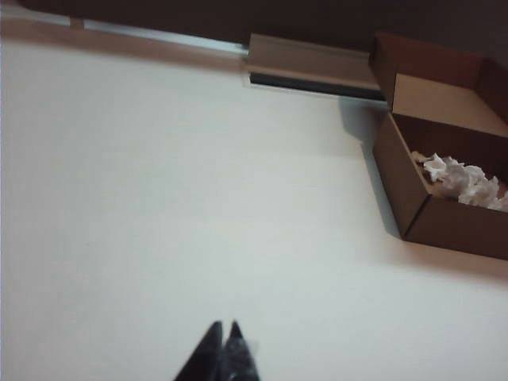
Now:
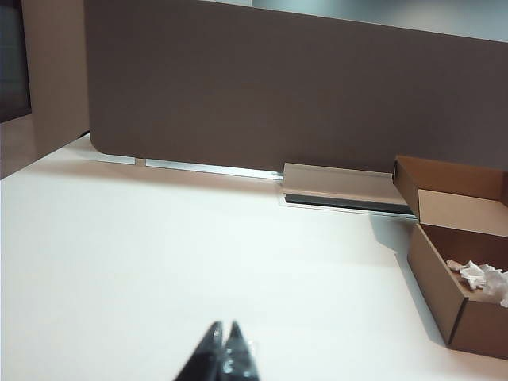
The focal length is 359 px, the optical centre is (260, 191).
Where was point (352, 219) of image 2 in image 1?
[321, 105]
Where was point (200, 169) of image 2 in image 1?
[151, 36]
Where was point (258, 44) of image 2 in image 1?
out of view
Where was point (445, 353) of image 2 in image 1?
[401, 245]
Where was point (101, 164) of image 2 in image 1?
[30, 24]
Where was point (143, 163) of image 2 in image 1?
[80, 25]
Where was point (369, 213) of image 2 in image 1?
[338, 99]
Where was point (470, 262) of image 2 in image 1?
[435, 154]
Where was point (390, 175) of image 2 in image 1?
[366, 54]
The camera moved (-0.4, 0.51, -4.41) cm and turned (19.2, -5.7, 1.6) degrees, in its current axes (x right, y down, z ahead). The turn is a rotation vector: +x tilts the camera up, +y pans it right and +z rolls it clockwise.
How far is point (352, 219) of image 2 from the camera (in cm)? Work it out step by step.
Match in image 1: (321, 105)
Lens distortion: small
Corrected for the turn = (321, 105) rotated by (-19.2, 5.7, -1.6) degrees = (356, 224)
Shift in y = 224 − 219 = 5 px, too small to triangulate
Depth by eye ≈ 66.0 cm
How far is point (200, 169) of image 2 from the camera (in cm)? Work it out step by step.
Match in image 1: (151, 36)
Lens distortion: small
Corrected for the turn = (151, 36) rotated by (-19.2, 5.7, -1.6) degrees = (194, 169)
Shift in x = 194 − 200 = -6 px, too small to triangulate
Depth by eye ≈ 81.4 cm
